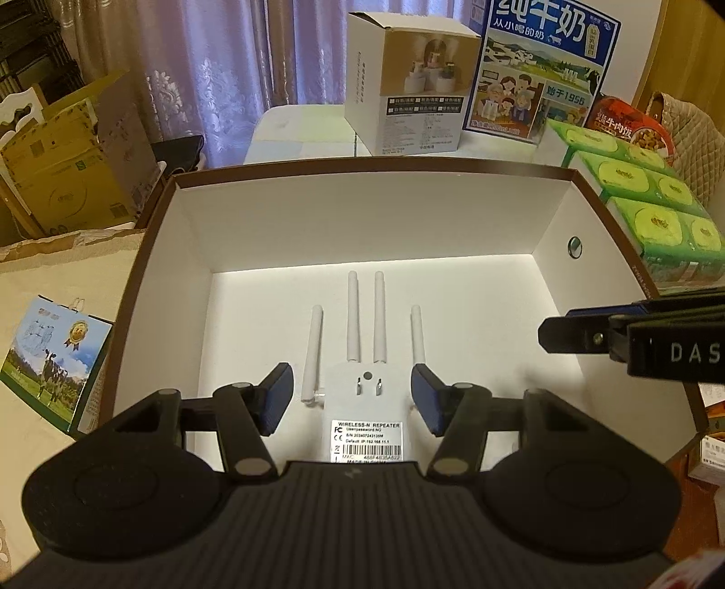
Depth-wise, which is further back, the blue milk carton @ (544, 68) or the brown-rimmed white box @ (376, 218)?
The blue milk carton
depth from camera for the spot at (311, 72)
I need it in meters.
1.147 m
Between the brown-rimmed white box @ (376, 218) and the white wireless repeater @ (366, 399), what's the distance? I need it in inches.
5.7 in
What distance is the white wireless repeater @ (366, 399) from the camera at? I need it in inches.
8.4 in
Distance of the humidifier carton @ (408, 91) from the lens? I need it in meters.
0.355 m
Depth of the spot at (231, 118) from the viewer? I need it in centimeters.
131.2 cm
